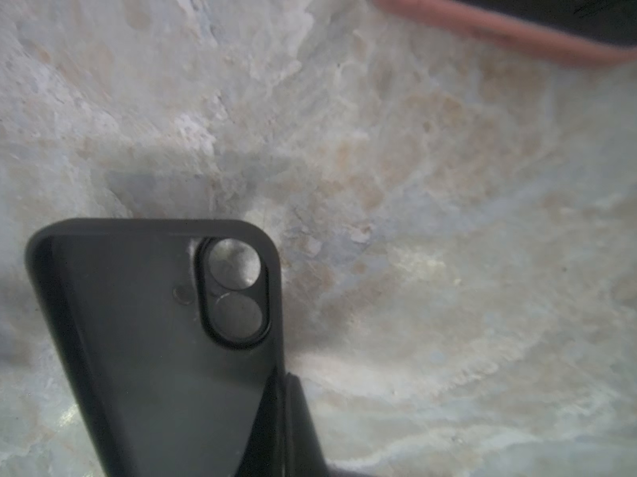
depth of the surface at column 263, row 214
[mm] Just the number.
91
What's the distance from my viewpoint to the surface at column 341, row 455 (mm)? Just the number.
124
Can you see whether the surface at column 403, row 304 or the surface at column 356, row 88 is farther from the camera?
surface at column 403, row 304
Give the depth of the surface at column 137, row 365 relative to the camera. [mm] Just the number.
103
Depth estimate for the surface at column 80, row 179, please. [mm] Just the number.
89
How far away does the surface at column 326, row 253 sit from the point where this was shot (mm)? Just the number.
95
